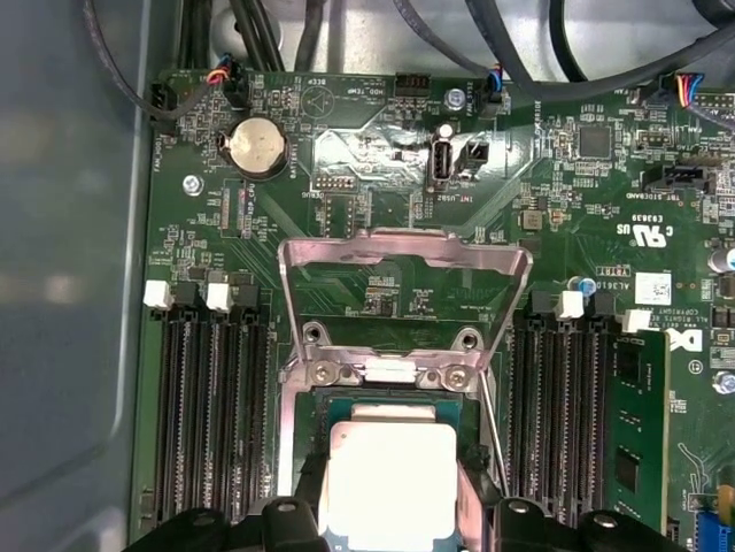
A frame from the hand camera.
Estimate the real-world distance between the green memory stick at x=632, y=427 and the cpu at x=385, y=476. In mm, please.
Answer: 81
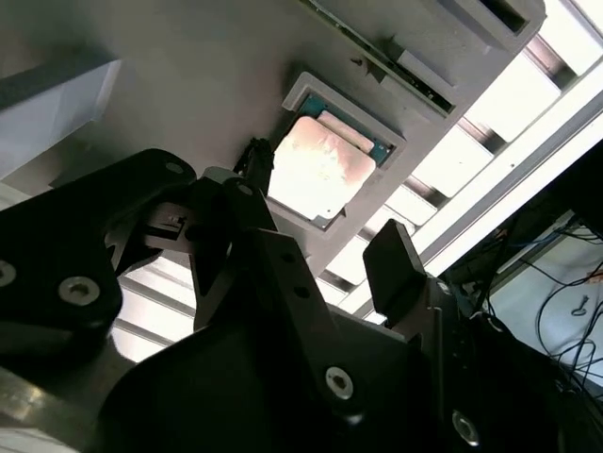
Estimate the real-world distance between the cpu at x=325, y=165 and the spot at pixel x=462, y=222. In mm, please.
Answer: 97
